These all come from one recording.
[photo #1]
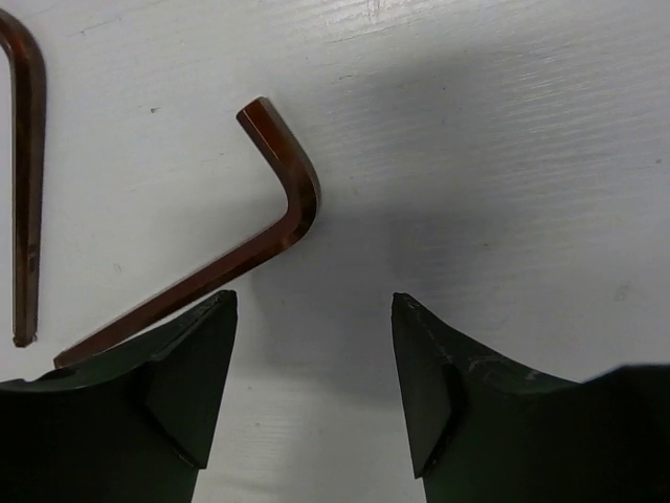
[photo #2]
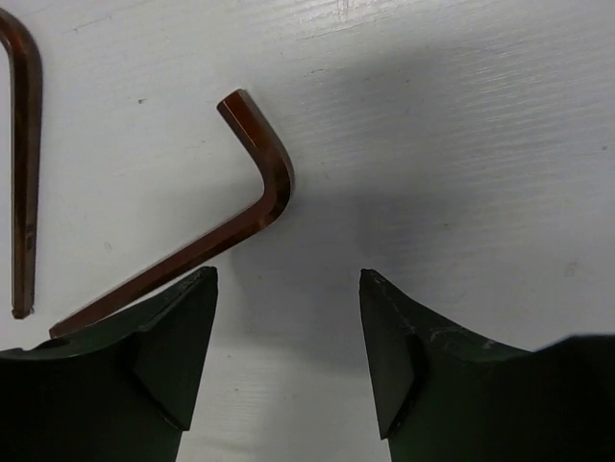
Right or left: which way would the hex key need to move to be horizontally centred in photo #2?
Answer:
right
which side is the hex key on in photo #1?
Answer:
left
